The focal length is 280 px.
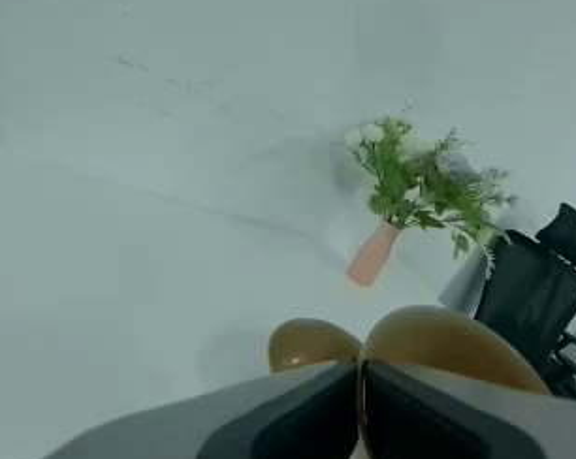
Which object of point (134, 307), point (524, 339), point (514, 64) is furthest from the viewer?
point (524, 339)

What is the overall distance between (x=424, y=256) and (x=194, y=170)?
0.67 meters

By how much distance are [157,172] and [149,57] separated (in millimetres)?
183

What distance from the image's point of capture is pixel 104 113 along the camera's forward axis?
1.335 ft

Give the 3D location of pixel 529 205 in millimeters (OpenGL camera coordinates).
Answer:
(943, 88, -856)

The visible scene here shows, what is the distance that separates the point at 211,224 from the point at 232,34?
30.8 centimetres

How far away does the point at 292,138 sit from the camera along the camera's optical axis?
509mm

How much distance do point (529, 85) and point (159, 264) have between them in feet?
3.23

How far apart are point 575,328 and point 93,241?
2.82 m

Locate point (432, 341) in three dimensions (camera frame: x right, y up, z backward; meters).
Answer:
(0.072, -0.059, -0.128)

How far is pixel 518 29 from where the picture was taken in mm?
470

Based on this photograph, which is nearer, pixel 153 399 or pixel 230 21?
pixel 153 399

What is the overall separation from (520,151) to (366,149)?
65.6 centimetres

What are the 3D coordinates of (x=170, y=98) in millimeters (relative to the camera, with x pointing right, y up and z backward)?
(-191, 201, -424)

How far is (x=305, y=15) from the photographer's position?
399mm

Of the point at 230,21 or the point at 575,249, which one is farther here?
the point at 575,249

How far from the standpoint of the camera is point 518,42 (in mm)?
491

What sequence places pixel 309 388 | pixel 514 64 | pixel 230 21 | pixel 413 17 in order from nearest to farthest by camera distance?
1. pixel 309 388
2. pixel 230 21
3. pixel 413 17
4. pixel 514 64

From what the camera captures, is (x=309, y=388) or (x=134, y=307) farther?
(x=134, y=307)

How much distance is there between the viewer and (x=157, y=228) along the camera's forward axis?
41.4 centimetres

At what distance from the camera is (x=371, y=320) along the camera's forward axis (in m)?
0.43

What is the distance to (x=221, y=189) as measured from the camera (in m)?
0.52

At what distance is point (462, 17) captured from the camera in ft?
1.44
